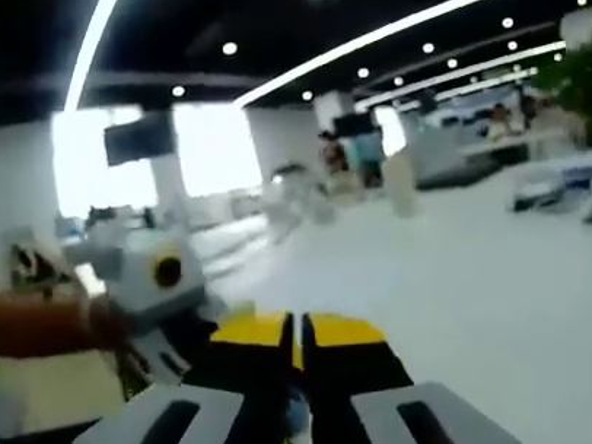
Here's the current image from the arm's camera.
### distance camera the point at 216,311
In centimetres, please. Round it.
24 cm

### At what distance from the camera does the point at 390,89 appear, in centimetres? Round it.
504 cm

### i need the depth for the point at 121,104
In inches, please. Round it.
162 in

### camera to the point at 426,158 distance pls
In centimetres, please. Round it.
162 cm

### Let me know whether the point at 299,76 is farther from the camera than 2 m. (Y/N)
Y

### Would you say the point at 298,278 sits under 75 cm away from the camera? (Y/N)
Y

